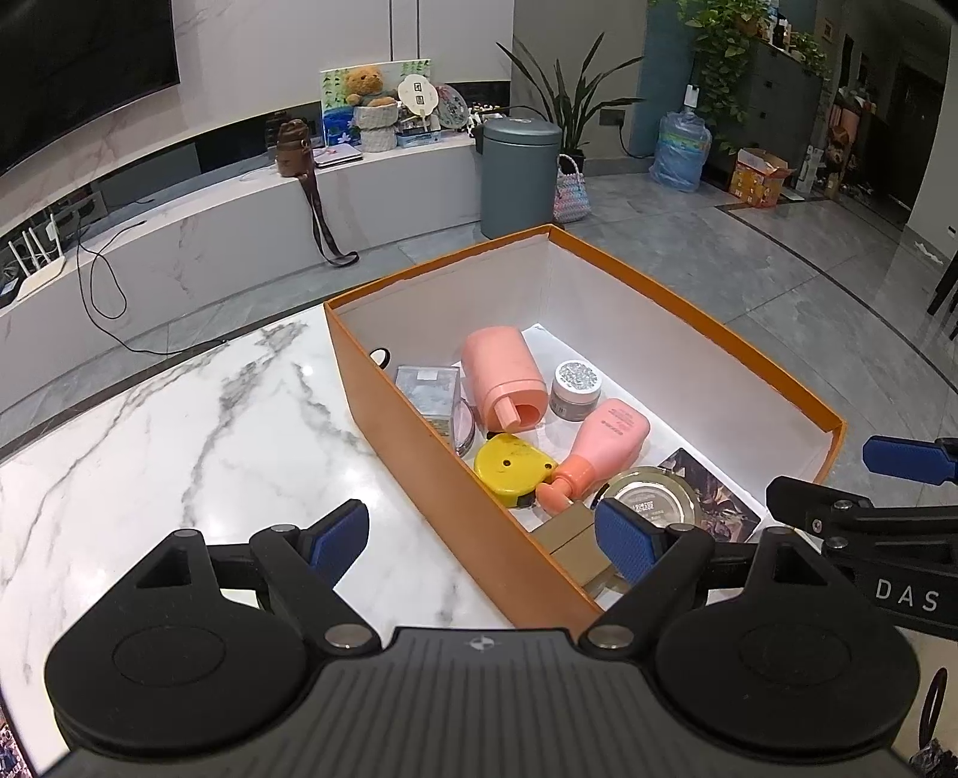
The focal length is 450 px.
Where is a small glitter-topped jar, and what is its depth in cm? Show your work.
Location: (576, 385)
Edge pixels: (569, 421), (581, 360)
Size in the image = √((581 - 569)² + (421 - 360)²) = 62 px
Physical size ≈ 5.0 cm
Depth = focal length × physical size / size in the image = 450 × 5.0 / 62 = 36.3 cm
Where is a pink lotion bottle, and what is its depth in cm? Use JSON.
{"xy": [610, 438], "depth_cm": 29.7}
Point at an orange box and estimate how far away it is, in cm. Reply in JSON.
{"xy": [760, 174], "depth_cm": 182.4}
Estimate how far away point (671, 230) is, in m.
1.582
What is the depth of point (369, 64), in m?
1.133
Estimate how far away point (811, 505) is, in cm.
12.1
